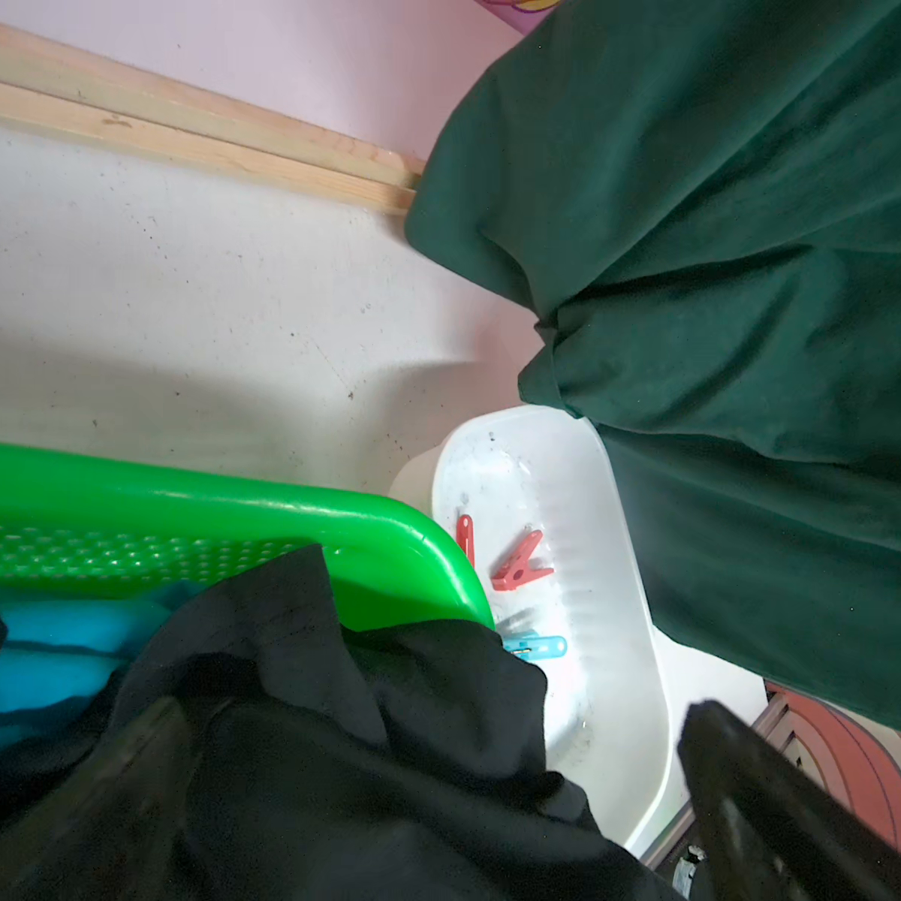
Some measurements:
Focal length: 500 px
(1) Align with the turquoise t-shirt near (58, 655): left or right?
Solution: Left.
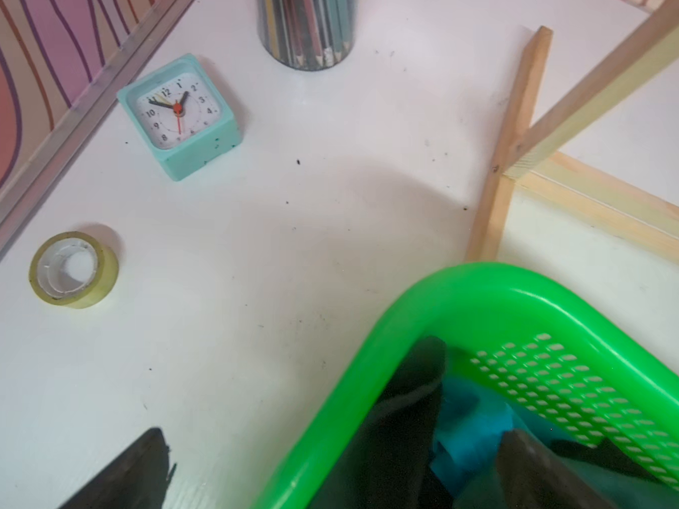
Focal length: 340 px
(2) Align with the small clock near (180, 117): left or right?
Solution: Left.
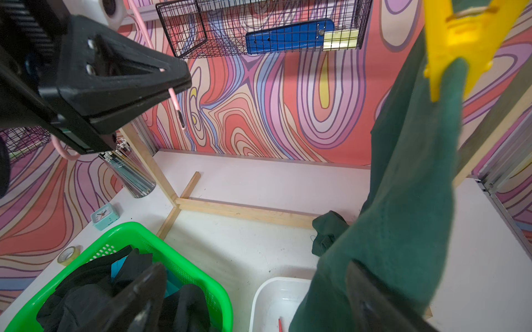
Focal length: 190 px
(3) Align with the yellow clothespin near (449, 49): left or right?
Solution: Right.
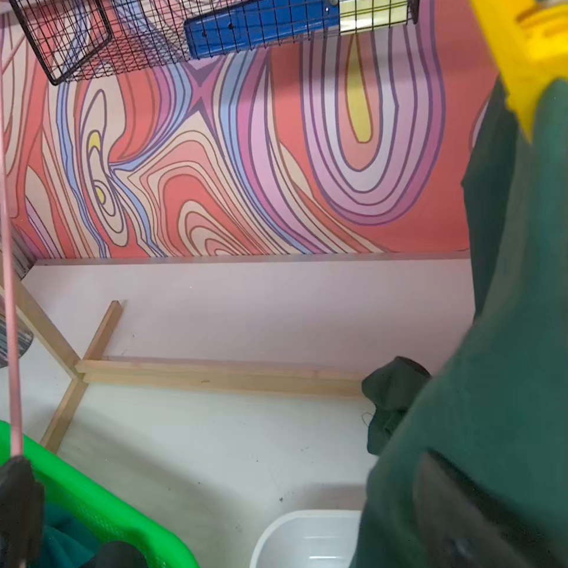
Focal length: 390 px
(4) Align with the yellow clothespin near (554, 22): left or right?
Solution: Right.
